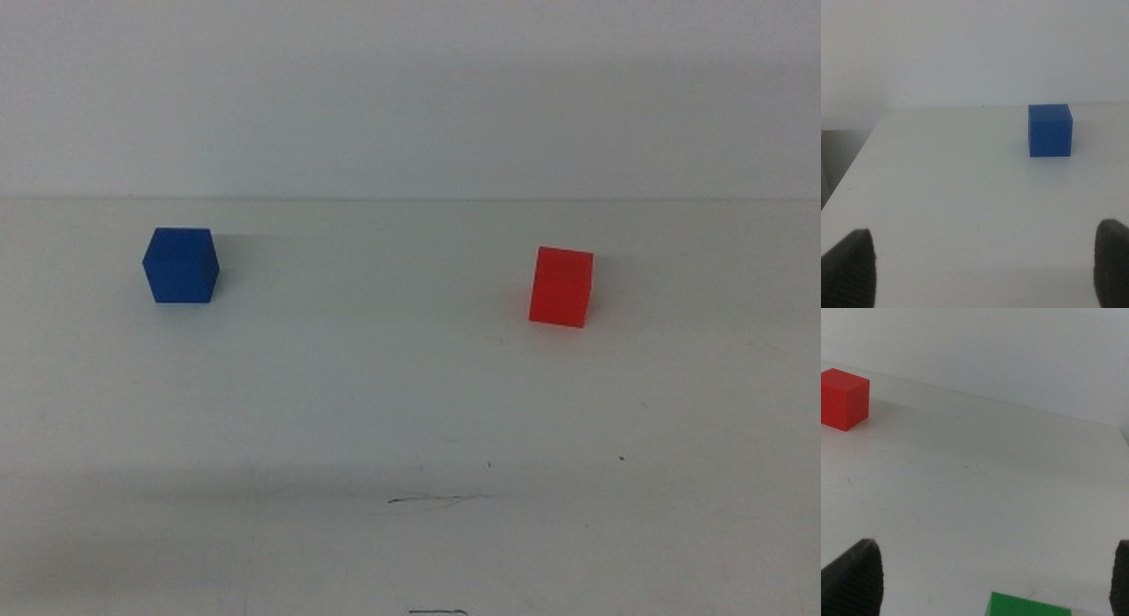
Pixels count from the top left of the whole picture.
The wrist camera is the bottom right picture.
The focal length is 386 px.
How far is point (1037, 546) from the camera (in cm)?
35.5
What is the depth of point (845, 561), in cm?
9.7
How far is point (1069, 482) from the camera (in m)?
0.464
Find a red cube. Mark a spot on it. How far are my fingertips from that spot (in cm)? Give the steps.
Where the fingertips would meet: pixel (997, 568), depth ≈ 11.9 cm
Red cube: pixel (838, 399), depth ≈ 44.2 cm
Forward = object depth - fingertip depth = 44.2 - 11.9 = 32.3 cm
Right of the fingertips ≈ -16.1 cm
Down from the fingertips ≈ -10.5 cm
Distance = √(forward² + right² + down²) = √(32.3² + (-16.1)² + (-10.5)²) = 37.6 cm
